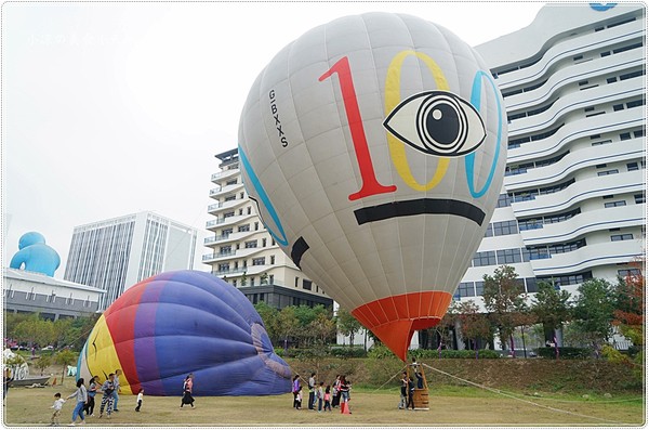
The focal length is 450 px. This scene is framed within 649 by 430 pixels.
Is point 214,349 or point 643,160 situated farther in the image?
point 643,160

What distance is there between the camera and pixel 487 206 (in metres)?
11.4

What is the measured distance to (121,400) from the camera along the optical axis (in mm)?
14781

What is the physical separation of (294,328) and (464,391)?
18281 millimetres

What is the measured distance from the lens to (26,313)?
63.1m

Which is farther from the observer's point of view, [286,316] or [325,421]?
[286,316]

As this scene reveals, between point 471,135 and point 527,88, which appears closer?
point 471,135

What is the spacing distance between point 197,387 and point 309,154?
9427 millimetres

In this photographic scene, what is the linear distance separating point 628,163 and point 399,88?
3787 centimetres

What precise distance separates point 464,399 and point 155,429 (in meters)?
12.7

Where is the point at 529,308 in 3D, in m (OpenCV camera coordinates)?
(12.44, 5.64, 27.39)

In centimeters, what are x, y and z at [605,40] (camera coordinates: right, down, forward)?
(2613, -1621, 4203)

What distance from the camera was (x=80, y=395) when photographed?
10391mm

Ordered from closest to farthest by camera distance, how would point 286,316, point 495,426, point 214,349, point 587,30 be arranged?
point 495,426, point 214,349, point 286,316, point 587,30

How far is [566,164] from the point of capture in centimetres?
4159

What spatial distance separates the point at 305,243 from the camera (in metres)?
11.4

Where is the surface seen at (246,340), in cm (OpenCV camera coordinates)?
(-291, 466, 1675)

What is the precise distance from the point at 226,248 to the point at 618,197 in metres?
43.6

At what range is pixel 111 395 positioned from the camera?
1145 cm

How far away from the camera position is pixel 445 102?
33.8ft

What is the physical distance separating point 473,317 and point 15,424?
2446cm

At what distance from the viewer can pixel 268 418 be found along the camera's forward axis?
10859 millimetres

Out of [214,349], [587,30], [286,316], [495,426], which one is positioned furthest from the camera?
[587,30]
